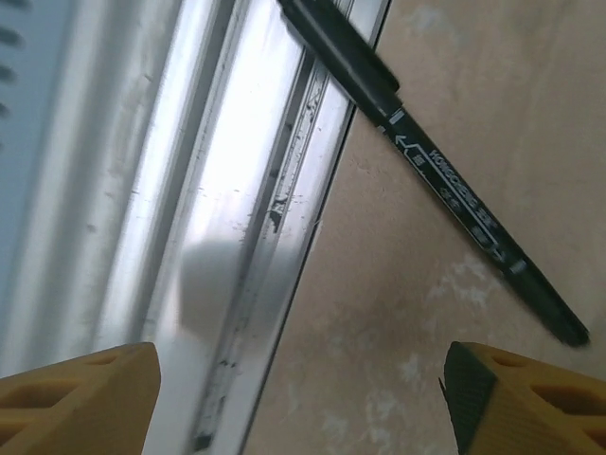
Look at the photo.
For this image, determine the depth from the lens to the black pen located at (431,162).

The camera is 10.8 centimetres from the black pen located at (431,162).

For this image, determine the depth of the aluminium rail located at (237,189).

The camera is 11.8 centimetres from the aluminium rail located at (237,189).

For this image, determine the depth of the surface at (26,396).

The camera is 7.0 centimetres from the surface at (26,396).

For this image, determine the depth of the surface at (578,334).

The camera is 11.7 centimetres from the surface at (578,334).

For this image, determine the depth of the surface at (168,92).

The camera is 11.4 centimetres from the surface at (168,92).

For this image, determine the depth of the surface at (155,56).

The camera is 11.2 centimetres from the surface at (155,56).

